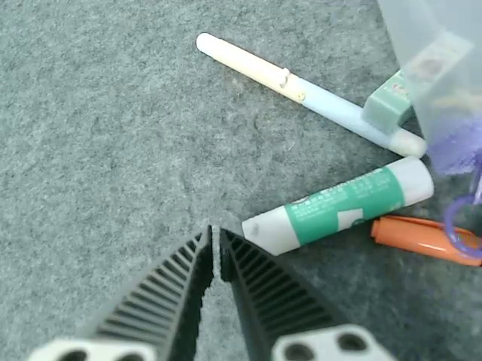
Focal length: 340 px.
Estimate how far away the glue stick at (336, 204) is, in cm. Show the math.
Physical size ≈ 1.9 cm
Edge pixels: (330, 188), (346, 228)
Size in the image = √((346 − 330)² + (228 − 188)²) = 43 px
Depth = focal length × physical size ÷ size in the image = 340 × 1.9 ÷ 43 = 15.0 cm
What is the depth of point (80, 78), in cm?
23.5
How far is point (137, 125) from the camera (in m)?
0.21
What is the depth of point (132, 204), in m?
0.19
